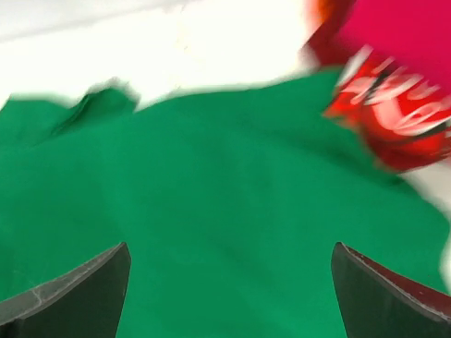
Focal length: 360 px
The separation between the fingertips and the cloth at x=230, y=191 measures 0.28 metres.
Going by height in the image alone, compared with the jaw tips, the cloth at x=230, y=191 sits higher.
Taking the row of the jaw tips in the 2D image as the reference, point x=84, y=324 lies below it.
